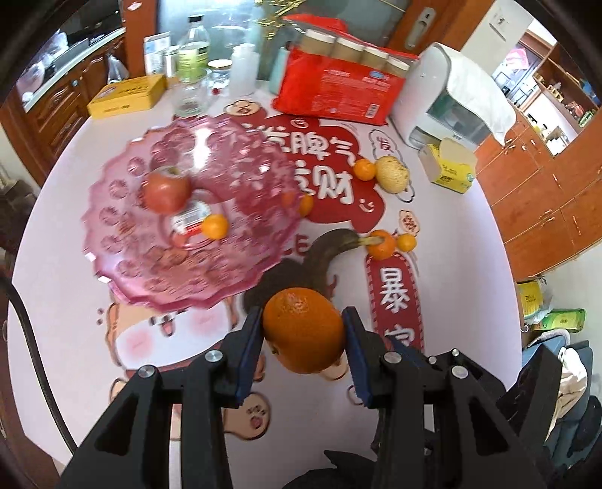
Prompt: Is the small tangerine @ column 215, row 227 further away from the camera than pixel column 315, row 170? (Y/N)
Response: N

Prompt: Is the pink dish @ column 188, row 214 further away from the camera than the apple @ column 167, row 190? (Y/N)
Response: Y

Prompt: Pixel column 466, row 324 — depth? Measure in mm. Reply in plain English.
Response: The range from the camera to pixel column 466, row 324 is 345 mm.

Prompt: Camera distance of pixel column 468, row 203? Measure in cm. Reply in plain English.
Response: In camera coordinates, pixel column 468, row 203 has a depth of 49.4 cm.

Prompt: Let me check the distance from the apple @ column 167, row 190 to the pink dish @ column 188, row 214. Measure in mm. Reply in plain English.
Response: The segment joining the apple @ column 167, row 190 and the pink dish @ column 188, row 214 has a length of 53 mm.

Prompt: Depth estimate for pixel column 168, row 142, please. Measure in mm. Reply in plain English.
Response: Relative to the camera, pixel column 168, row 142 sits at a depth of 273 mm.

